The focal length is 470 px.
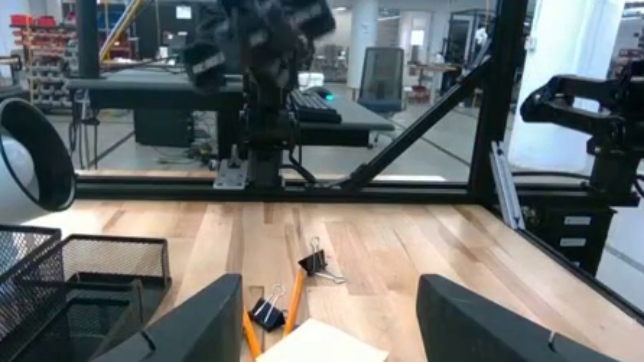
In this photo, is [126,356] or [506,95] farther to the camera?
[506,95]

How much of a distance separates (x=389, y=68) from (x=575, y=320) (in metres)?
3.513

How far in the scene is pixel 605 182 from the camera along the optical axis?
31.57 inches

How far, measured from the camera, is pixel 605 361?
0.067m

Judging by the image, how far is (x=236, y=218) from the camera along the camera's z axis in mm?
668

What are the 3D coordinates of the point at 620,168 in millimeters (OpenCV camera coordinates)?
(481, -20, 791)

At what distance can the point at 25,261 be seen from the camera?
345 mm

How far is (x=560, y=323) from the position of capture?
0.440m

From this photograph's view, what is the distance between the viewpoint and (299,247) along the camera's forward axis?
582 mm

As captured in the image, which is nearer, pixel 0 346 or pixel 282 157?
pixel 0 346

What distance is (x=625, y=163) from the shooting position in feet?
2.585

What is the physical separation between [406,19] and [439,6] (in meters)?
0.299

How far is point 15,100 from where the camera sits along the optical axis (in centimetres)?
40.2

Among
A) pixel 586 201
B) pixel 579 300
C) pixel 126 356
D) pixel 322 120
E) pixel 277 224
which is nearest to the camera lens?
pixel 126 356

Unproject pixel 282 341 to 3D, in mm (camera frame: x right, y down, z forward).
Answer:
(-34, 134, 382)

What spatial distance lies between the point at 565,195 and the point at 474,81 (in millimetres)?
247

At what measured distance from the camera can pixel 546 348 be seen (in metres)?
0.070

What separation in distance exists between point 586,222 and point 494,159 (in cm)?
22.2

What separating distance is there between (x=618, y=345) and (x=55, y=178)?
544 millimetres

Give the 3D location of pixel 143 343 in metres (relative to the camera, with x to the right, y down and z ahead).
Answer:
(-0.027, 0.025, 0.068)

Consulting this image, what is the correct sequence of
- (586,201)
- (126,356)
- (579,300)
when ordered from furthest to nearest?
(586,201) > (579,300) > (126,356)

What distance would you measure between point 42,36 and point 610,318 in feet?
14.841
